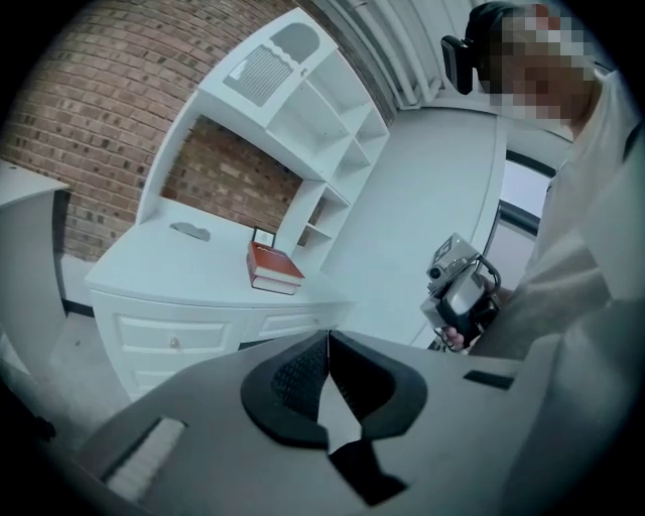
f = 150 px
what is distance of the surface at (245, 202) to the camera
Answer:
84.0 centimeters or so.
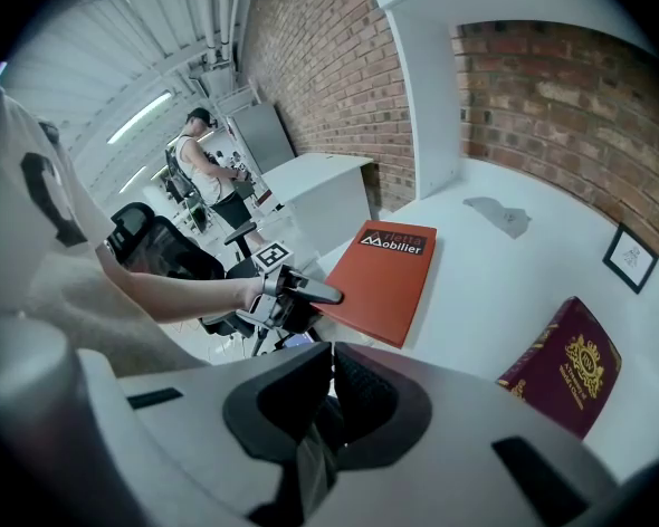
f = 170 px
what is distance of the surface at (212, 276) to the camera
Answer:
94.7 centimeters or so.
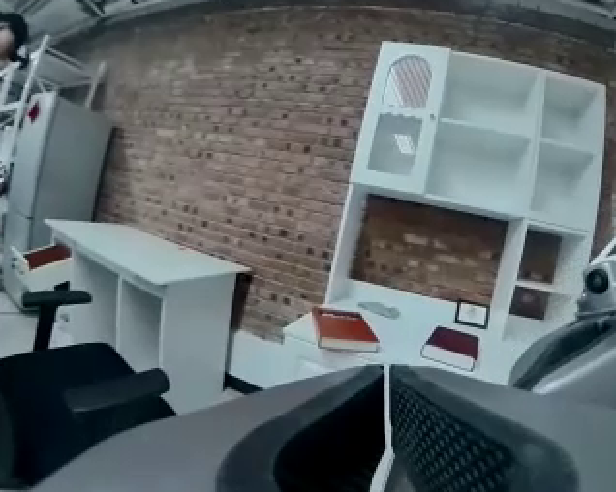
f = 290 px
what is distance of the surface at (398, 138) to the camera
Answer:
109.2 centimeters or so.
